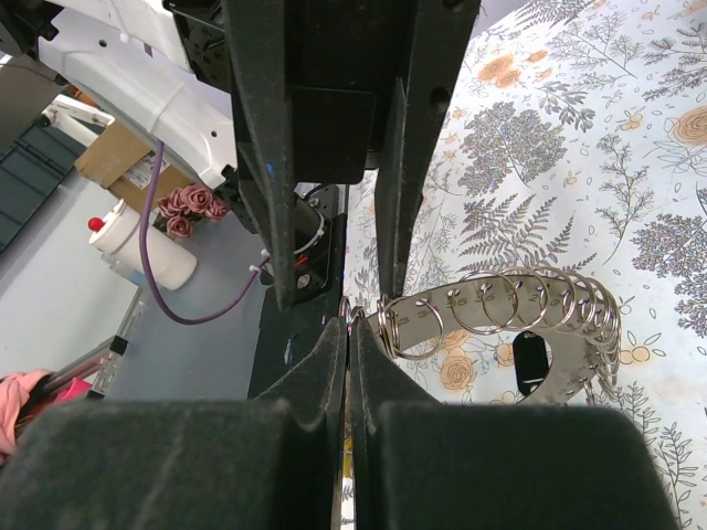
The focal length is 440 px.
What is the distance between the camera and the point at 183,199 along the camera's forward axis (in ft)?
2.686

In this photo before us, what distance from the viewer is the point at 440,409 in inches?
1.35

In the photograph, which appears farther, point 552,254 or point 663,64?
point 663,64

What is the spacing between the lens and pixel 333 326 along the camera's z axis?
129mm

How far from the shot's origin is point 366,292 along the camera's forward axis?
1.450ft

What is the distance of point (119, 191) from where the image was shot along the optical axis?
1011mm

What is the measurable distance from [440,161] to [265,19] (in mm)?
380

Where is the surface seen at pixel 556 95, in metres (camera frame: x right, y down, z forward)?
(0.204, -0.176, 0.433)

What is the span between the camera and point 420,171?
161 mm

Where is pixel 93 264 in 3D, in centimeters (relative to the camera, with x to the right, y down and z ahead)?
(-143.4, -3.0, 237.0)

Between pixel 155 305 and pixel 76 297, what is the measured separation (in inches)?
69.18

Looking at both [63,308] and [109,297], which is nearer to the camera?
[63,308]

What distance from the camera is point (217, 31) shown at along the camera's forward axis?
0.268 m

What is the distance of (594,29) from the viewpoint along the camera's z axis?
1.498 ft

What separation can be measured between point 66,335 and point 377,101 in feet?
7.944

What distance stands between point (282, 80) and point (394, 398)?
0.382 feet

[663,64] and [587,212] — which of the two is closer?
[587,212]

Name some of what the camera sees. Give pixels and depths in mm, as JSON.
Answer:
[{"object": "black-headed key", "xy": [530, 356], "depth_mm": 290}]
